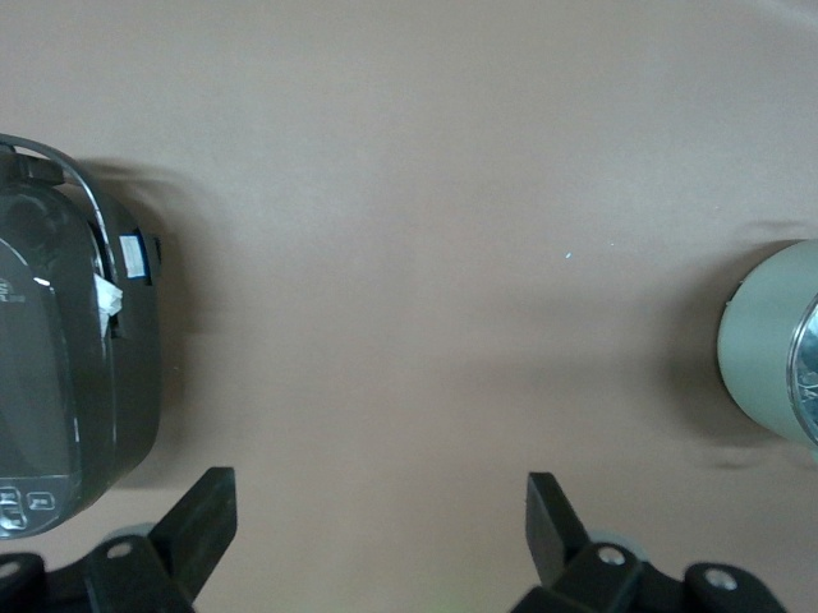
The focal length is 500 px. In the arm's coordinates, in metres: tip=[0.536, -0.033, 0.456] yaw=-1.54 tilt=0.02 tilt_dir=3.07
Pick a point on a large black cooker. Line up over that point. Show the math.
Large black cooker: pixel (64, 370)
Going straight down, the gripper lands at: (406, 321)
Offset right in the picture: about -0.302 m
Offset up in the picture: about -0.014 m
Picture right, in the arm's axes = (cos(yaw), sin(yaw)) = (cos(-1.54), sin(-1.54)) = (0.031, -1.000)
Picture up, in the arm's axes = (-sin(yaw), cos(yaw)) = (1.000, 0.031)
Move = offset right * picture right + offset up * picture up = -0.302 * (0.031, -1.000) + (-0.014) * (1.000, 0.031) = (-0.023, 0.302) m
New position = tip + move = (0.536, -0.033) + (-0.023, 0.302) = (0.513, 0.269) m
Distance to move = sqrt((-0.023)^2 + 0.302^2) = 0.303 m
Lined up before the move (within 0.02 m)? 0.303 >= 0.02, so no
